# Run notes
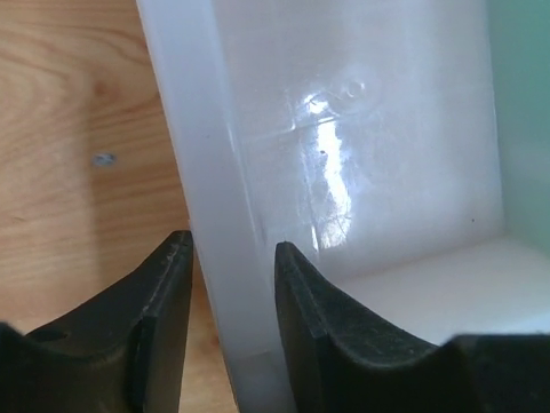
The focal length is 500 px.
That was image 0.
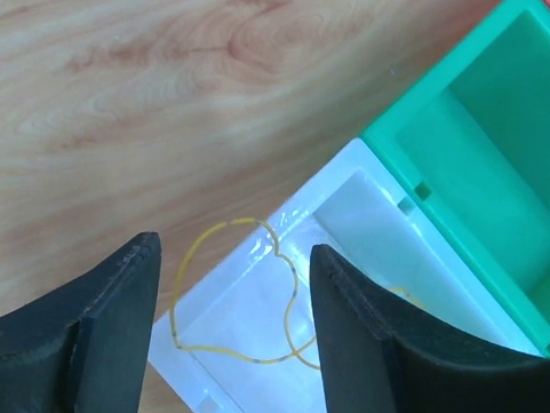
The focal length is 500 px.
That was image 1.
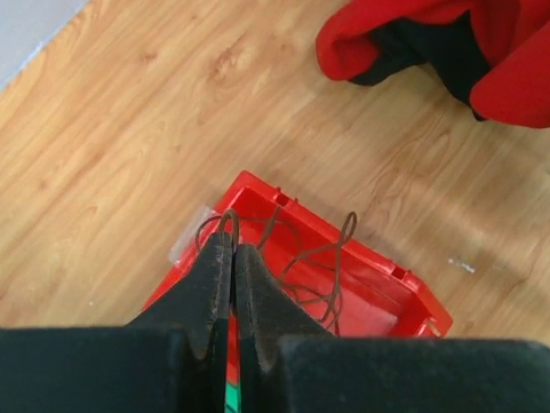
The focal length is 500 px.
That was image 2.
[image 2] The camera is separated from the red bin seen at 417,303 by 34.0 centimeters.
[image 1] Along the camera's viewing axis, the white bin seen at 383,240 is 22.9 centimeters out.
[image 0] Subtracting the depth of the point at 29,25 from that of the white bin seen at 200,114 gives -4.2 centimeters.
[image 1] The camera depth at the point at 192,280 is 25.7 centimeters.
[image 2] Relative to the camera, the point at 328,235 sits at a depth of 33.0 centimeters.
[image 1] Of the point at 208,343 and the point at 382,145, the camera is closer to the point at 382,145.
